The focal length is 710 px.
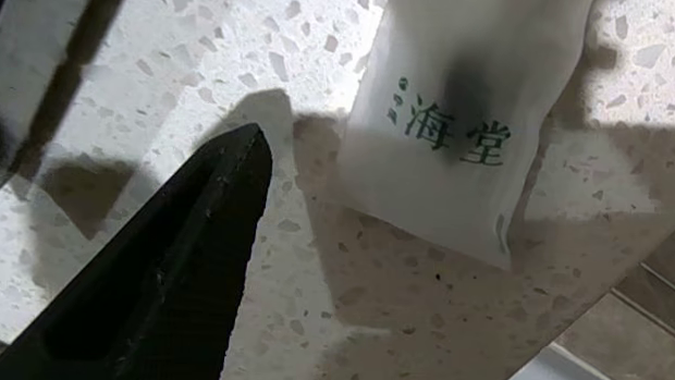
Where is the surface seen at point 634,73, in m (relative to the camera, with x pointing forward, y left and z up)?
(0.128, -0.056, 0.022)

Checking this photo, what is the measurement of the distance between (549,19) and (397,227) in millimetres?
57

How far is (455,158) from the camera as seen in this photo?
0.137m

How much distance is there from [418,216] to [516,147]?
25 mm

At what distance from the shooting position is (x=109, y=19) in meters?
0.149

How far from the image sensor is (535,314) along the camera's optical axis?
0.534 feet

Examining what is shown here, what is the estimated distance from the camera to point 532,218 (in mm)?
150

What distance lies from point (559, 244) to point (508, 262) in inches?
0.52

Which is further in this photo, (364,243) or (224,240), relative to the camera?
(364,243)

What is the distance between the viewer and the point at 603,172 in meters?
0.140

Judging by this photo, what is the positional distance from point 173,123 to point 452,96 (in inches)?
2.36

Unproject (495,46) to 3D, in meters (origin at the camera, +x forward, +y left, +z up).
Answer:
(0.130, -0.030, 0.027)

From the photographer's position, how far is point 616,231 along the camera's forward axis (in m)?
0.146

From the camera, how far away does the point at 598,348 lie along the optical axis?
49.1 cm

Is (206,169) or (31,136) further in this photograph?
(31,136)

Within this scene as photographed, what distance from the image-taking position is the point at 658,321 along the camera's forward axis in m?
0.475

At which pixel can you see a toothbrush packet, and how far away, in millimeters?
(493, 7), 127 millimeters
